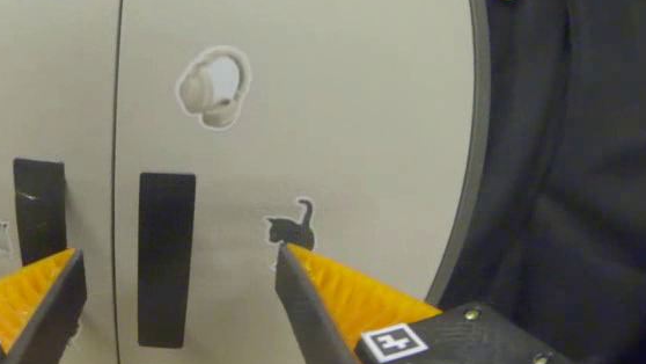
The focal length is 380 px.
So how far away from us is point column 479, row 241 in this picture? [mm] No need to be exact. 328
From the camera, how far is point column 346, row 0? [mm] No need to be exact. 208
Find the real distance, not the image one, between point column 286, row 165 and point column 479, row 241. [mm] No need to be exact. 221
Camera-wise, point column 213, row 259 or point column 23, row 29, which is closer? point column 23, row 29
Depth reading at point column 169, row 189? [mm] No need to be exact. 191
